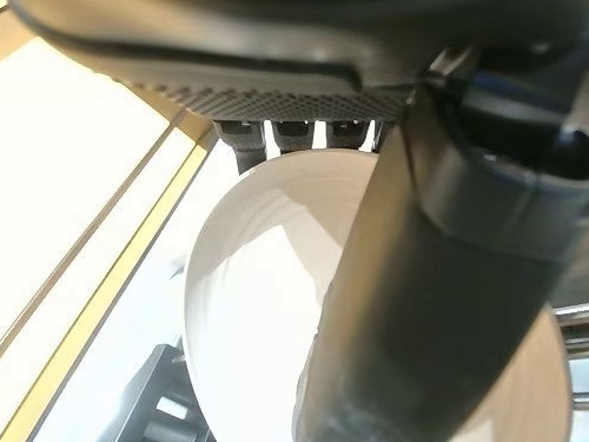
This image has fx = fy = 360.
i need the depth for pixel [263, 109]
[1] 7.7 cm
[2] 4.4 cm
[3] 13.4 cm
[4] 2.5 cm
1
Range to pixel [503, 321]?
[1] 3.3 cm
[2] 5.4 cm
2
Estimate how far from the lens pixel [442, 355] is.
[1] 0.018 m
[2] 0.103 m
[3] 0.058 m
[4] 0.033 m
3
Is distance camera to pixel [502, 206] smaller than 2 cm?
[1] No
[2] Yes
1
